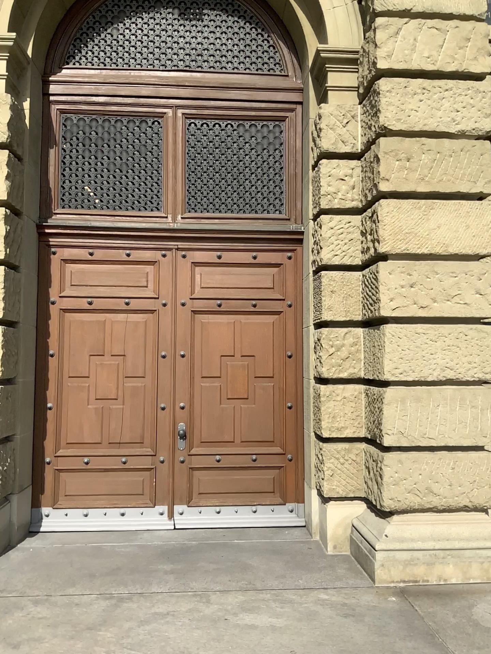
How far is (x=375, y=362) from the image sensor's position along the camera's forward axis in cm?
453

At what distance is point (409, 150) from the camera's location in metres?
4.46

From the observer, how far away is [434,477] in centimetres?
425

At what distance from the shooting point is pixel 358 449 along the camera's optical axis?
182 inches

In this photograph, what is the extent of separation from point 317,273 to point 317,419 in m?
1.32

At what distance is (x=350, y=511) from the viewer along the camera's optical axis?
4562 mm

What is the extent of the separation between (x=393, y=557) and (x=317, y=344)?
1816 millimetres

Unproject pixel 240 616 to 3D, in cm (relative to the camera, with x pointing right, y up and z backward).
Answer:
(-3, -188, -346)

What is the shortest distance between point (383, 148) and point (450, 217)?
2.58 feet

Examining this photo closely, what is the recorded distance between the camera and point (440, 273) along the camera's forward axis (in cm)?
437

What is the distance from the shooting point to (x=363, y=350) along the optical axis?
181 inches

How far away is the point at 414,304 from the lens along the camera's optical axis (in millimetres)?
4371

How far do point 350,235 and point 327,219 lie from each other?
0.29 meters

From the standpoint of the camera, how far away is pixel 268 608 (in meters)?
3.59

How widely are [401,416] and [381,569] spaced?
114 centimetres

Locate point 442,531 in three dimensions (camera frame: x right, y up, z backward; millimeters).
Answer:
(1493, -1597, -4109)

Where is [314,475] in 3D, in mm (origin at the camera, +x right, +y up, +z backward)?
(641, -1421, -4980)
